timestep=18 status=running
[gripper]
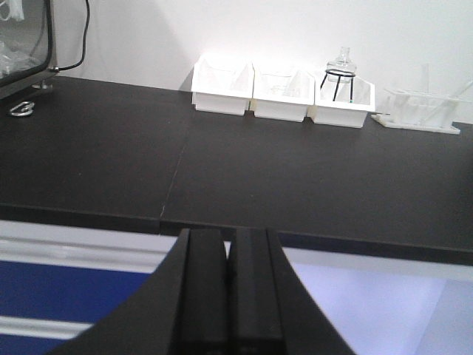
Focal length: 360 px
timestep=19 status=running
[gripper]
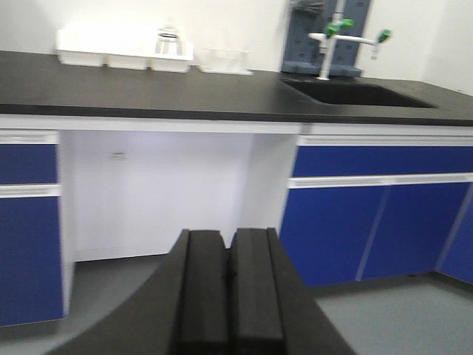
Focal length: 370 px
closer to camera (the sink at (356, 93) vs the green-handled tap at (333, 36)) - The green-handled tap
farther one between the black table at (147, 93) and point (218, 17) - Point (218, 17)
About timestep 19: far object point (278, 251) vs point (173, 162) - Point (173, 162)
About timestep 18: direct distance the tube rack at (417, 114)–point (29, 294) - 100.7 cm
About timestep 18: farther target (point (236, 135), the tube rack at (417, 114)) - The tube rack at (417, 114)
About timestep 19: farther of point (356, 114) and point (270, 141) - Point (270, 141)
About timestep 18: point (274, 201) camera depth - 54.3 cm
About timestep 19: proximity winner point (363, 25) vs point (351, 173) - Point (351, 173)
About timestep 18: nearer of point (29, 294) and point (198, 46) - Point (29, 294)
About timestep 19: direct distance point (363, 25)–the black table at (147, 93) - 118.7 cm
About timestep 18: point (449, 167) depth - 76.3 cm
